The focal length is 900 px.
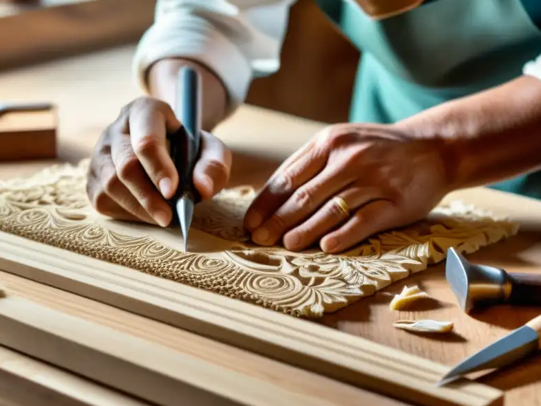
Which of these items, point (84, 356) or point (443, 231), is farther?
point (443, 231)

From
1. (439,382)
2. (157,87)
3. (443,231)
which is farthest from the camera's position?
(157,87)

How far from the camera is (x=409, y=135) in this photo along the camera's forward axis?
1.13 m

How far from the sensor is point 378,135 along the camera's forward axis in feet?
3.68

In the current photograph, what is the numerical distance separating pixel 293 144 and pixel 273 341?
2.13 feet

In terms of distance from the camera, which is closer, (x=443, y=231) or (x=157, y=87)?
(x=443, y=231)

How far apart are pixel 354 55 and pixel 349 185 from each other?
1348 mm

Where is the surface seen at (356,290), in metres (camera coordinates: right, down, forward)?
(0.09, 0.09, 0.91)

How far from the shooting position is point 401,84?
164 centimetres

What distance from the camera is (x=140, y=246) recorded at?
0.99 m

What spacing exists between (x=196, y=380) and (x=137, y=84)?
35.2 inches

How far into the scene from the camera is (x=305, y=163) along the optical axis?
43.3 inches

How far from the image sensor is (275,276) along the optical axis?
0.93 metres

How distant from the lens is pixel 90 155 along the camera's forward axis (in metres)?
1.34

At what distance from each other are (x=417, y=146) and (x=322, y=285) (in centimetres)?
29

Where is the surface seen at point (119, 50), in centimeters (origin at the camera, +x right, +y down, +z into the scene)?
(-34, -34, 204)

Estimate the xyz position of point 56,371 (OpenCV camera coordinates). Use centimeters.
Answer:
(-20, 16, 84)

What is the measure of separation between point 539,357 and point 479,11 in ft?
2.43

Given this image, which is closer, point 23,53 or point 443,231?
point 443,231

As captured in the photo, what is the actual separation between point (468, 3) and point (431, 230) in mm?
501

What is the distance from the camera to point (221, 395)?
2.44 feet

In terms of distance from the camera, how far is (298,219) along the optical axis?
105 centimetres

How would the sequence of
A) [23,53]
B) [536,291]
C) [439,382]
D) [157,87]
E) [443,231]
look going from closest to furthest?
[439,382], [536,291], [443,231], [157,87], [23,53]
